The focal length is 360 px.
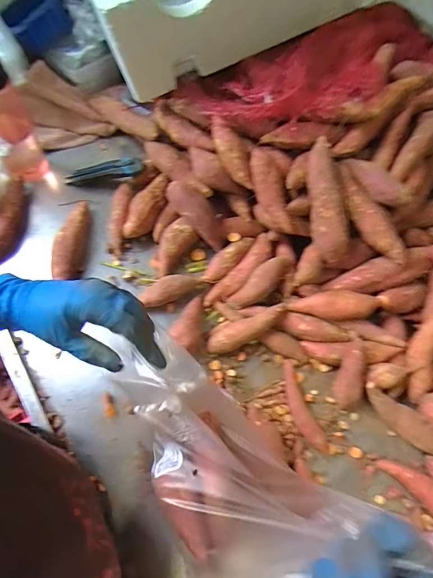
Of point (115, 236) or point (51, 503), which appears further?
point (115, 236)

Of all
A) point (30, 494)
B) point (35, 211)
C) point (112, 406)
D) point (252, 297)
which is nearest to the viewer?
point (30, 494)

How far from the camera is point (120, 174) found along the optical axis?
674 millimetres

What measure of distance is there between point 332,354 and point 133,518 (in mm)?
356

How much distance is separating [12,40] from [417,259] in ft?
2.561

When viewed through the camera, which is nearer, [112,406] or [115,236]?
[112,406]

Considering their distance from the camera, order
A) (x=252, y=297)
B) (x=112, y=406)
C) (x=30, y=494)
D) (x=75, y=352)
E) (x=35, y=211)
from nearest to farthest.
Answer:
1. (x=30, y=494)
2. (x=75, y=352)
3. (x=112, y=406)
4. (x=252, y=297)
5. (x=35, y=211)

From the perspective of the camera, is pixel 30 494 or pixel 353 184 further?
pixel 353 184

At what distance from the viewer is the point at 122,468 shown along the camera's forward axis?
1.608 feet

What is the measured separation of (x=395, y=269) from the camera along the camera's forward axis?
54.8cm

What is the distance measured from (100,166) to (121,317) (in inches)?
17.85

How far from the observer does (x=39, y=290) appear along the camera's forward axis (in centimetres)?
33.1

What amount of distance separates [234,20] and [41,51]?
1.213 ft

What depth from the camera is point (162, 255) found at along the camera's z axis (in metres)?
0.619

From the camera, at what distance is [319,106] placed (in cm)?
53.2

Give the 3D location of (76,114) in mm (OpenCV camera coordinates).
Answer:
(-273, -341, 704)

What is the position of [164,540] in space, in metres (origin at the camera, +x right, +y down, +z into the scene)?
(-0.067, 0.319, 0.459)

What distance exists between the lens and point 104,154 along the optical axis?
725mm

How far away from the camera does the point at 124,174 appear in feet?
2.214

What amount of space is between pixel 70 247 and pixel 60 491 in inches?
15.82

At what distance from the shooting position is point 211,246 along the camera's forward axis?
0.640 metres

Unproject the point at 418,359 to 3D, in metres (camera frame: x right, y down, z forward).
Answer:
(0.292, 0.102, 0.522)

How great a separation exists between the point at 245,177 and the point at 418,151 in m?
0.257
